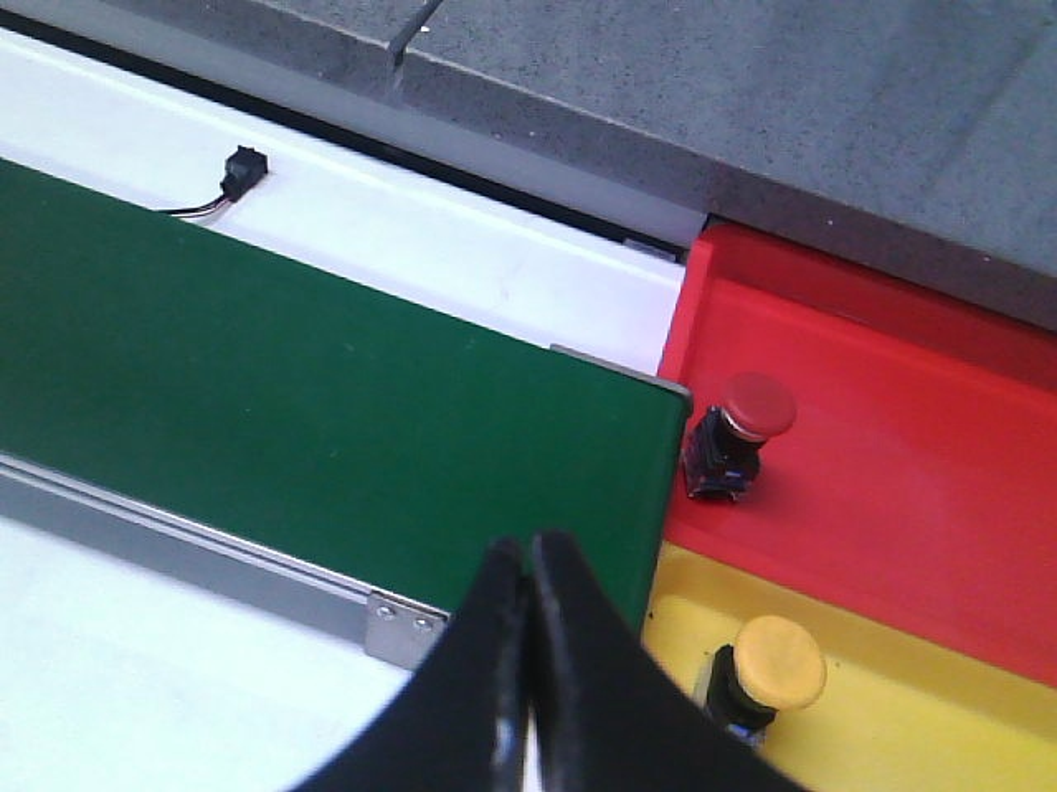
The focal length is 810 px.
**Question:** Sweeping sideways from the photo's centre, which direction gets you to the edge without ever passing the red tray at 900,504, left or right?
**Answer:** Left

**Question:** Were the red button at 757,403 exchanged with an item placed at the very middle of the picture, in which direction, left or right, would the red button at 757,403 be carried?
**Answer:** Left

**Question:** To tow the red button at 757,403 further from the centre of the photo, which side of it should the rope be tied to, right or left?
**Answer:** Right

